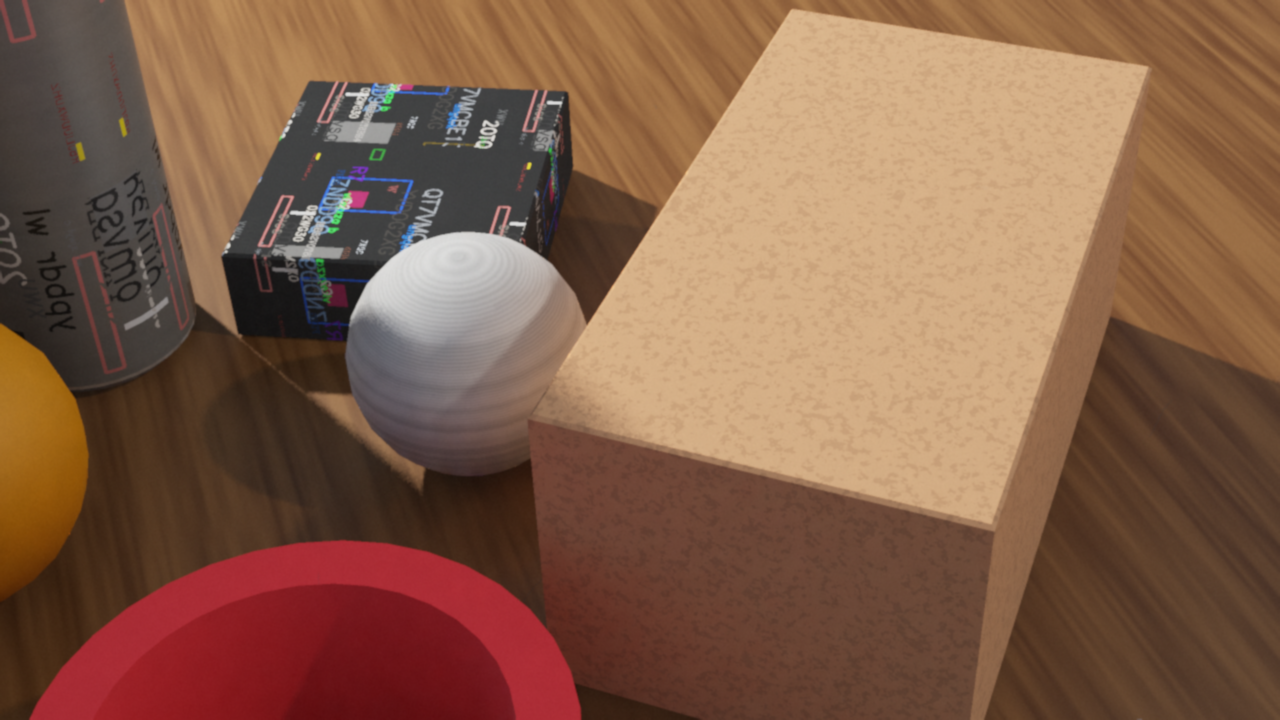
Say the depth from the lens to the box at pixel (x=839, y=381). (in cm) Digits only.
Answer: 35.1
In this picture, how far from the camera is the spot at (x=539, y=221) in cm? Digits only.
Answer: 49.1
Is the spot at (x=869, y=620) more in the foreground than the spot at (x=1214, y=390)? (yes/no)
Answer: Yes.
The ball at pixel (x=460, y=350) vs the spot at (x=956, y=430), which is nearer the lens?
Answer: spot at (x=956, y=430)
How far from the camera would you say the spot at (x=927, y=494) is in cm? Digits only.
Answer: 32.7
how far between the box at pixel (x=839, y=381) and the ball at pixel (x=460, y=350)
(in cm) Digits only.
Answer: 9.4
